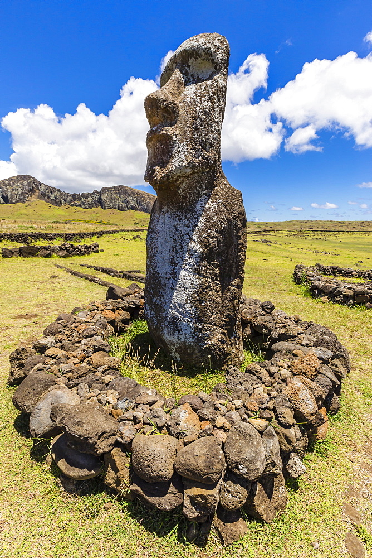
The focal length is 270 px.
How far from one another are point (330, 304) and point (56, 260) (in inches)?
665

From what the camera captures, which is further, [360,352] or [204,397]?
[360,352]

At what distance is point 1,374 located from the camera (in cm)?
509

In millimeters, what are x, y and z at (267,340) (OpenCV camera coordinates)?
(1729, 1304, 5812)

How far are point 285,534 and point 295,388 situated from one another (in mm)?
1493

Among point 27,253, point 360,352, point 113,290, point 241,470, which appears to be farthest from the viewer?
point 27,253

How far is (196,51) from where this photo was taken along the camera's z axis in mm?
4398

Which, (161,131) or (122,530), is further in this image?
(161,131)

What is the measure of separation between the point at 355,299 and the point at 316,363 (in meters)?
7.54

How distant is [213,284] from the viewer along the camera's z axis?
15.5 ft

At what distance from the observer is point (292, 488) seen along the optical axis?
3.16 m

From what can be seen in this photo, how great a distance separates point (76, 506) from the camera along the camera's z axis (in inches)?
114

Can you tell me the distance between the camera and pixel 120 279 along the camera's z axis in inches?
551

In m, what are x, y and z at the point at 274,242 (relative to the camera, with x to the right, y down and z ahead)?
(16.70, -6.86, 51.56)

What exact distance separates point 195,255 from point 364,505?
370 cm

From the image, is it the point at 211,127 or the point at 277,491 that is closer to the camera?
the point at 277,491

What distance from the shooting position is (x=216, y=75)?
441 cm

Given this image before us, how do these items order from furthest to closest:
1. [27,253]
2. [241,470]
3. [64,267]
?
1. [27,253]
2. [64,267]
3. [241,470]

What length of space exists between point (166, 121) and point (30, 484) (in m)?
5.18

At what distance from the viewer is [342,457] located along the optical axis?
11.7 feet

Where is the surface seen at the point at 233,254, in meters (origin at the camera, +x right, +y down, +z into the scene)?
(0.87, -0.44, 5.00)

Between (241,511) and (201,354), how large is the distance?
2233 millimetres

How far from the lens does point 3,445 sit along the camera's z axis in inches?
141
